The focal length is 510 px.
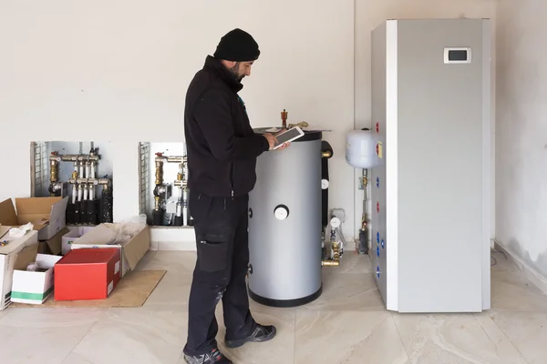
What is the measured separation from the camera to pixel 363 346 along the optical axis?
2463mm

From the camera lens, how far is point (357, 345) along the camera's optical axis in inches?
97.3

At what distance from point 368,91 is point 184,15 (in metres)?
1.49

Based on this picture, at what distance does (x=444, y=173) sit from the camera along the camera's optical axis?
8.82ft

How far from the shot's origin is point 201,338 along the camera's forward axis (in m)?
2.24

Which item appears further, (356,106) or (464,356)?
(356,106)

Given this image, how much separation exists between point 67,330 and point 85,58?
84.7 inches

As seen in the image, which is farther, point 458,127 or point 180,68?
point 180,68

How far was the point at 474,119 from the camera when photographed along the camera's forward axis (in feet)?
8.73

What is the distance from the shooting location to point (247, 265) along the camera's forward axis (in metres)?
2.47

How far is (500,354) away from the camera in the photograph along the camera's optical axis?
2357 millimetres

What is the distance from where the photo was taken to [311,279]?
9.80ft

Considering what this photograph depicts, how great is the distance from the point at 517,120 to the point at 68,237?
10.8 ft

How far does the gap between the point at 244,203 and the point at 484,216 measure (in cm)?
132

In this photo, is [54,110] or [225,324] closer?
[225,324]

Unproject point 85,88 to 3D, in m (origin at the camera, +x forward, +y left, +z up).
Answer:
(3.93, 1.45, 0.72)

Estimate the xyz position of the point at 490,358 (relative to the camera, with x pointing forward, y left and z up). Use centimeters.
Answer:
(233, -99, -80)

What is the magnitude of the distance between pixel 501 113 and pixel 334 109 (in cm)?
121

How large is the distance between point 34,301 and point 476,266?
2506 mm

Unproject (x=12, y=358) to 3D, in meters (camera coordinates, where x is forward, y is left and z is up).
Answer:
(2.38, 1.22, -0.82)

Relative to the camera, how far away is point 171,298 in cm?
308
